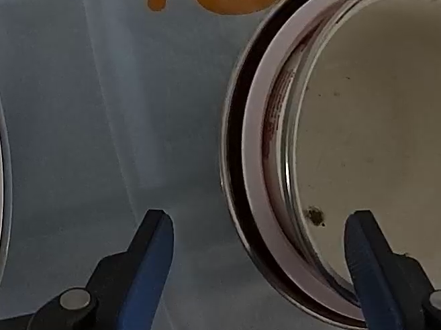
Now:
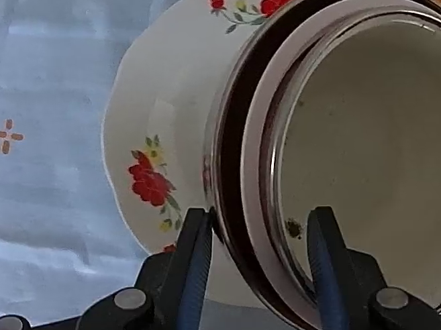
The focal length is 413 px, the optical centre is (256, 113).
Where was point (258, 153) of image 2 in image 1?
moved
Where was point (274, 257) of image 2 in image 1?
moved
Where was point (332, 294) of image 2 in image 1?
on the gripper
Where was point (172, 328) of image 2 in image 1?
on the gripper
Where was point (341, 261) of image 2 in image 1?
on the gripper
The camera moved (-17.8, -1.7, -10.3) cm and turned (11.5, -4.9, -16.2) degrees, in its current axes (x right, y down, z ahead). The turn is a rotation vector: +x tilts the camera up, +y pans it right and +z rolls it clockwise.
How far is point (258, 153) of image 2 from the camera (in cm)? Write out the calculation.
In image 1: it moved, so can't triangulate
Depth by eye ≈ 10.7 cm
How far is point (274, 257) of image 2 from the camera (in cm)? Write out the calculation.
In image 1: it moved, so can't triangulate
Depth by eye ≈ 10.8 cm
